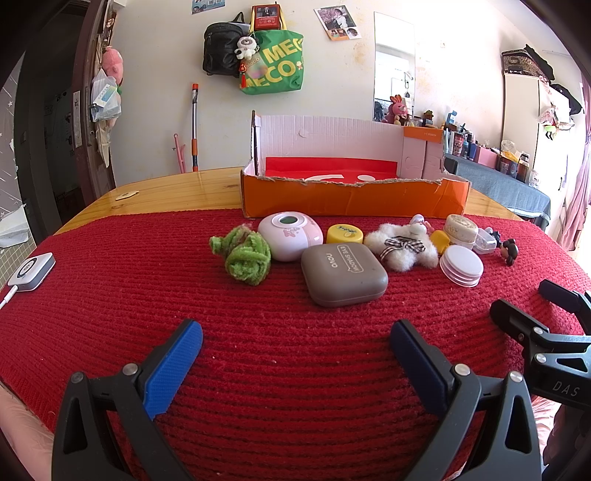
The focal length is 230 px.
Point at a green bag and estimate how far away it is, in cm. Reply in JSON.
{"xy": [276, 69], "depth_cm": 84.3}
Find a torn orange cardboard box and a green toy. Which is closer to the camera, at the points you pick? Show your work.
Torn orange cardboard box: pixel (423, 187), depth ≈ 20.1 cm
Green toy: pixel (245, 251), depth ≈ 13.3 cm
Compare the depths: 13.3 < 20.1
Answer: green toy
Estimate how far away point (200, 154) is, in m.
1.193
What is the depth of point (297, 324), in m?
0.119
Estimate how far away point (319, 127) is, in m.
0.364
